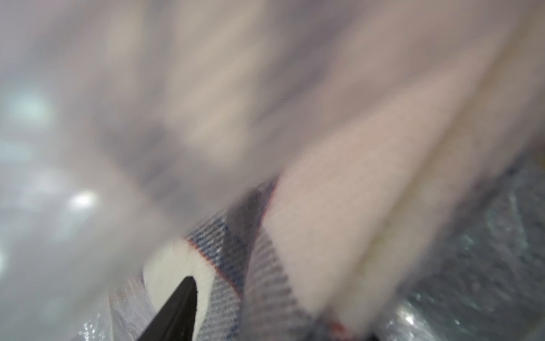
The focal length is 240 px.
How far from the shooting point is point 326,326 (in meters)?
0.07

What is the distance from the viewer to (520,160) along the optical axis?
0.09 m

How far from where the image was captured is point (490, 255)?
0.09 m

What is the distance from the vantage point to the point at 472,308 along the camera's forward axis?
0.10 meters

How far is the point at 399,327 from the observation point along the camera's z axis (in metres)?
0.11

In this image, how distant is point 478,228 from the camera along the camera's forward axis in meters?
0.10

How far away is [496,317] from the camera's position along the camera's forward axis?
9.3cm

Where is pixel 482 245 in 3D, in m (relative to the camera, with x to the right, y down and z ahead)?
(0.074, 0.025, 0.094)

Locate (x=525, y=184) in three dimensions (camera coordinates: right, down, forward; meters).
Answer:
(0.083, 0.004, 0.086)

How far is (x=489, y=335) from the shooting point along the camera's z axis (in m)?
0.10

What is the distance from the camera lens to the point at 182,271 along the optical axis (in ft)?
0.55

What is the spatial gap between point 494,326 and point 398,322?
0.03 m

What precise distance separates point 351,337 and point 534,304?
0.07 m

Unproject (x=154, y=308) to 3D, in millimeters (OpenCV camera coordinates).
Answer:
(-97, 104, 195)
